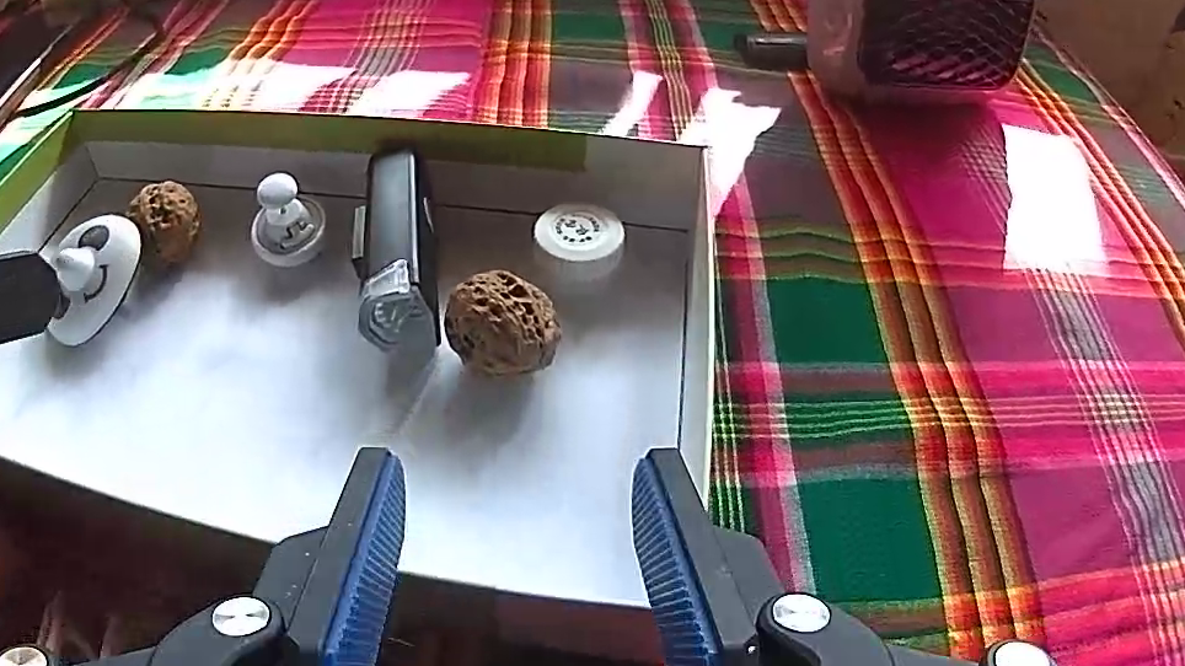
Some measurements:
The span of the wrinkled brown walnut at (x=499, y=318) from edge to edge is 2.8 cm.
